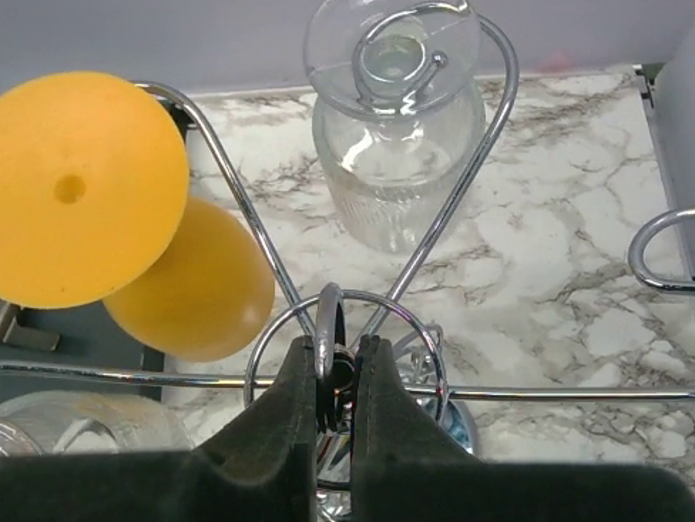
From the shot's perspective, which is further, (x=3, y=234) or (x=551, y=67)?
(x=551, y=67)

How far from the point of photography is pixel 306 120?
0.578 meters

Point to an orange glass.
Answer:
(64,190)

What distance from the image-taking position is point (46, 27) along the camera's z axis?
52.6cm

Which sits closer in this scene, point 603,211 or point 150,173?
point 150,173

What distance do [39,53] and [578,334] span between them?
1.866 feet

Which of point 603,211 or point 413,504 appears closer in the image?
point 413,504

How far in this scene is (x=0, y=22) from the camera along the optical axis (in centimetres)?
51.9

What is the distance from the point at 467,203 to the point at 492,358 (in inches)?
5.68

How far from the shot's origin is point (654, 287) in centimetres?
47.9

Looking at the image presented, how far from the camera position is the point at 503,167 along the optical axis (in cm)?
53.8

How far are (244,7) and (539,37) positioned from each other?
281 millimetres

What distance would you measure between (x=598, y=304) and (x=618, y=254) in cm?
5.3

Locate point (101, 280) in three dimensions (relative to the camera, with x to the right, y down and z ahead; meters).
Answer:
(-0.069, 0.006, 0.160)

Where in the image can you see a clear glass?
(395, 126)

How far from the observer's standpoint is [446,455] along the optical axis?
0.110 ft

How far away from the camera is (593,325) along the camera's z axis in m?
0.474

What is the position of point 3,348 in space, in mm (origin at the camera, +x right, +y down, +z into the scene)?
(-285, 73, 468)

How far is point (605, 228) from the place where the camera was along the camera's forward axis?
0.505m
